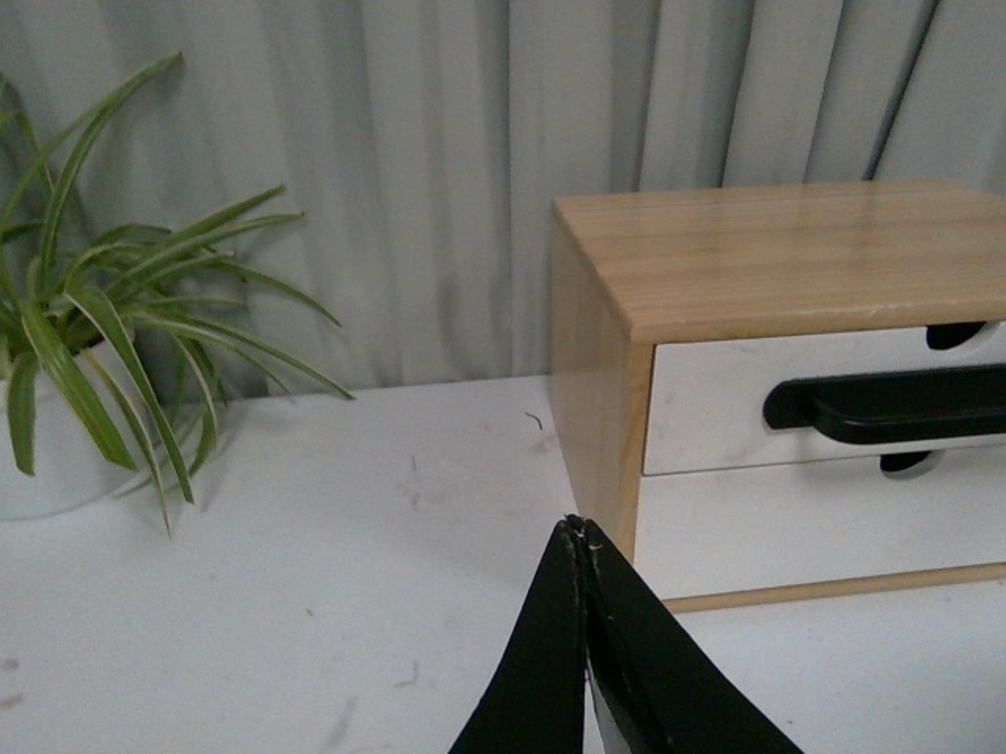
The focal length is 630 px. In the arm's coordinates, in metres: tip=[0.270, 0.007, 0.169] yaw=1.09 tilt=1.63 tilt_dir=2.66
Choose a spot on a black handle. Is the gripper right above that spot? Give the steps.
Black handle: pixel (928, 404)
Spot straight below the gripper: below the picture
Gap right in the picture ≈ 0.204 m
Gap up in the picture ≈ 0.191 m
Picture right, in the arm's axes = (cos(yaw), sin(yaw)) = (cos(1.09), sin(1.09)) = (0.462, 0.887)
Picture up, in the arm's axes = (-sin(yaw), cos(yaw)) = (-0.887, 0.462)
Move = gap right × picture right + gap up × picture up = 0.204 × (0.462, 0.887) + 0.191 × (-0.887, 0.462) = (-0.075, 0.269) m
New position = tip + move = (0.270, 0.007) + (-0.075, 0.269) = (0.195, 0.276) m
Length of the move = √((-0.075)² + 0.269²) = 0.279 m
Lined up (within 0.02 m)? 0.279 ≥ 0.02, so no
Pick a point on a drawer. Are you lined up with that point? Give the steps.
Drawer: pixel (714, 385)
Spot straight below the gripper: below the picture
Gap right in the picture ≈ 0.099 m
Gap up in the picture ≈ 0.203 m
Picture right, in the arm's axes = (cos(yaw), sin(yaw)) = (cos(1.09), sin(1.09)) = (0.462, 0.887)
Picture up, in the arm's axes = (-sin(yaw), cos(yaw)) = (-0.887, 0.462)
Move = gap right × picture right + gap up × picture up = 0.099 × (0.462, 0.887) + 0.203 × (-0.887, 0.462) = (-0.134, 0.182) m
New position = tip + move = (0.270, 0.007) + (-0.134, 0.182) = (0.136, 0.189) m
Length of the move = √((-0.134)² + 0.182²) = 0.226 m
Lined up (within 0.02 m)? 0.226 ≥ 0.02, so no
